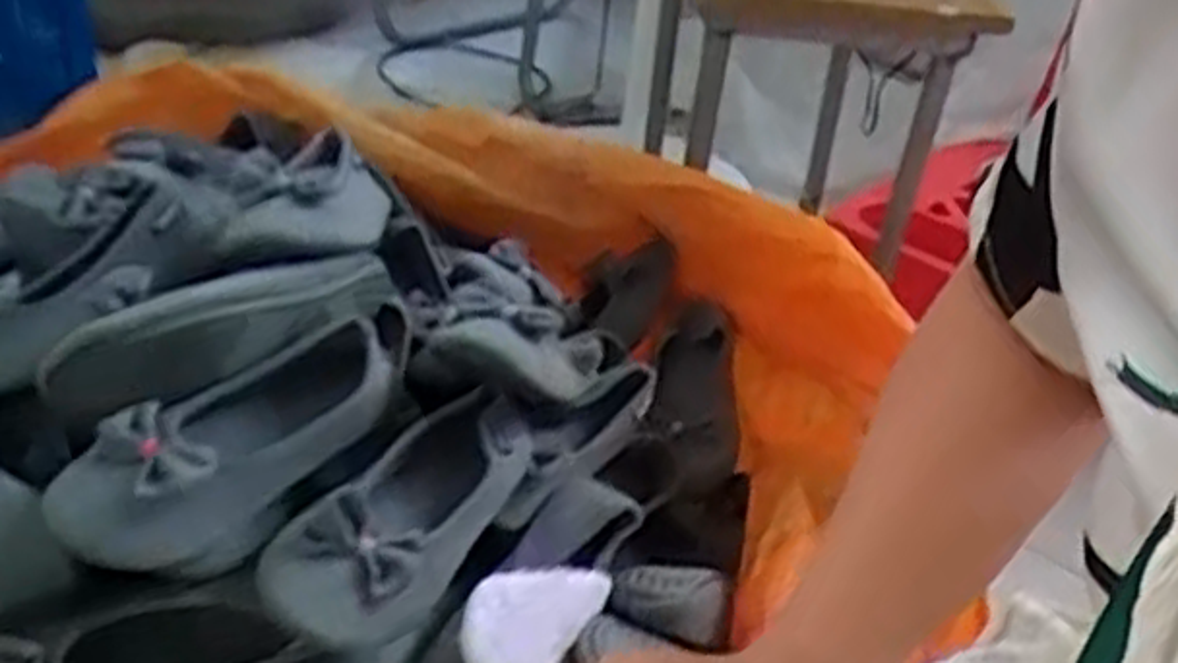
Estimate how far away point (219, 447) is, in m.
0.70
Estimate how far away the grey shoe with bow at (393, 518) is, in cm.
76.5
